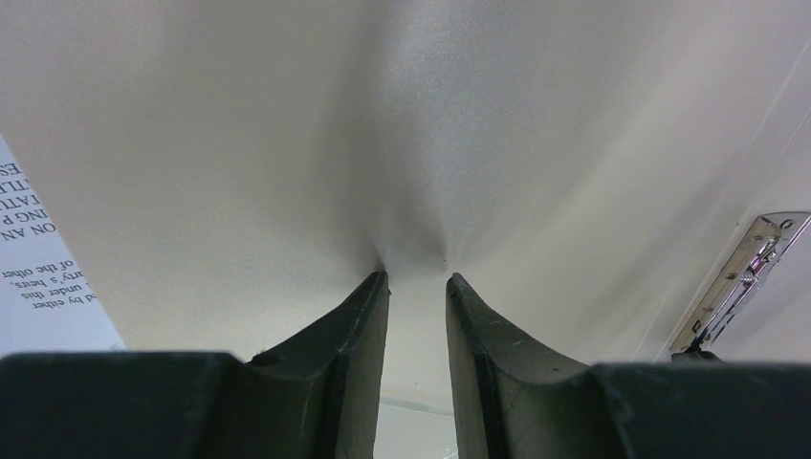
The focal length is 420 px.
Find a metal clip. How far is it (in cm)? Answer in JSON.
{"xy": [776, 229], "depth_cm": 20.5}
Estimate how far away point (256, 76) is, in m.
0.099
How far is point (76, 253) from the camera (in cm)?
11.1
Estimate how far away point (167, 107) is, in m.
0.096
